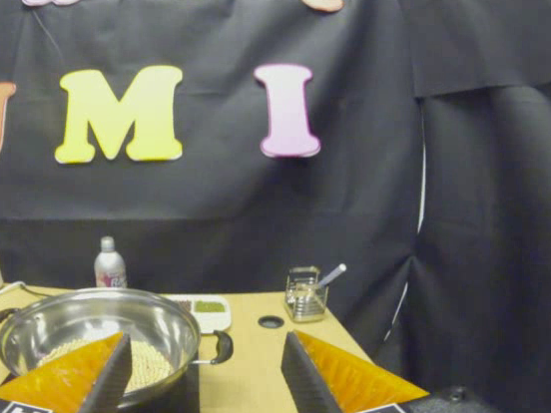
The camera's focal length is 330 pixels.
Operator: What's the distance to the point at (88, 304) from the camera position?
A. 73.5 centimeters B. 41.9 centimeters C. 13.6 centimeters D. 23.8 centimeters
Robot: B
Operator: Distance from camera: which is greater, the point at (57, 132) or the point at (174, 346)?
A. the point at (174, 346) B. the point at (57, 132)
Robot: B
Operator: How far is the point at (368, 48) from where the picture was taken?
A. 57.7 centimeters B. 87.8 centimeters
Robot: B
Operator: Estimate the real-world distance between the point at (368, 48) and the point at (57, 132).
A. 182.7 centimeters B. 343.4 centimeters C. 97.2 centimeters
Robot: C
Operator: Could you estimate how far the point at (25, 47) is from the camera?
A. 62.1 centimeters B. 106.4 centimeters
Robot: A
